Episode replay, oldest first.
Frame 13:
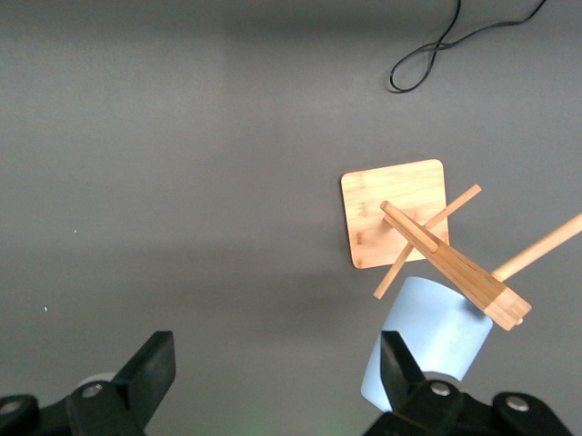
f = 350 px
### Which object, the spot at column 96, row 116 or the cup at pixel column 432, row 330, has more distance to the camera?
The spot at column 96, row 116

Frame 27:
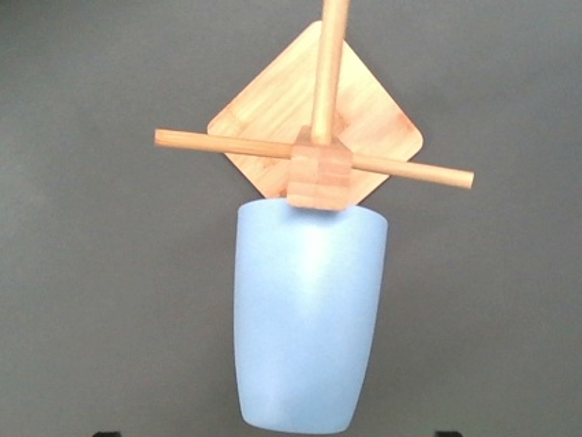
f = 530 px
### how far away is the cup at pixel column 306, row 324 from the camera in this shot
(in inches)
9.4 in

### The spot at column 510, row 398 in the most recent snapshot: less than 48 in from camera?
Yes

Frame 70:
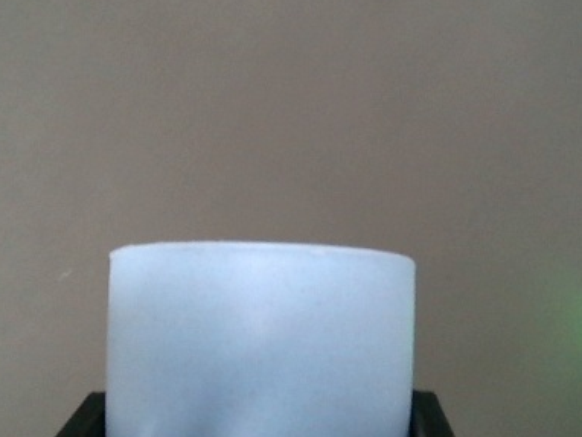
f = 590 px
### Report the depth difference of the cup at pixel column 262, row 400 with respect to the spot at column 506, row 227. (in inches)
-18.4 in

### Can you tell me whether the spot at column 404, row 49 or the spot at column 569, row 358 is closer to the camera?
The spot at column 404, row 49

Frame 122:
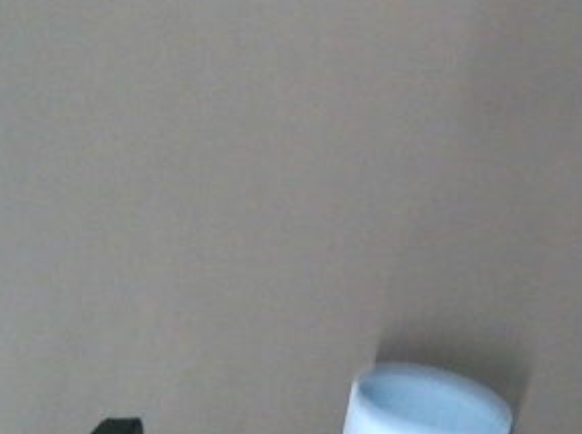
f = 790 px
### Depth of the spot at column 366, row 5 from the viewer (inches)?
16.3 in

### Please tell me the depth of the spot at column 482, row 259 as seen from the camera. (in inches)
16.3 in

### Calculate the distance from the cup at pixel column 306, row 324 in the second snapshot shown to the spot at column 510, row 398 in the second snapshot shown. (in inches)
18.7 in

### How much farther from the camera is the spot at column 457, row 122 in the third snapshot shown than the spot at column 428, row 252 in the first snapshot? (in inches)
8.0 in

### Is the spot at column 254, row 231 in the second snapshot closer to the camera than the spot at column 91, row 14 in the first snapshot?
Yes

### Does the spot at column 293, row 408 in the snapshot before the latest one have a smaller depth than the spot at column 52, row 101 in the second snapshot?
Yes

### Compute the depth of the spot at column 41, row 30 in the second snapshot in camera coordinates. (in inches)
21.3 in

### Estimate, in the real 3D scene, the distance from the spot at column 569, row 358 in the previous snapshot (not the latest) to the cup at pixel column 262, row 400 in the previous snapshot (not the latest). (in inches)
23.6 in

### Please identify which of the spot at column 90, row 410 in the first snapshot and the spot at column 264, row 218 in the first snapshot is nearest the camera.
The spot at column 90, row 410 in the first snapshot

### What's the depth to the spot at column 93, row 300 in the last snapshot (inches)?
17.2 in

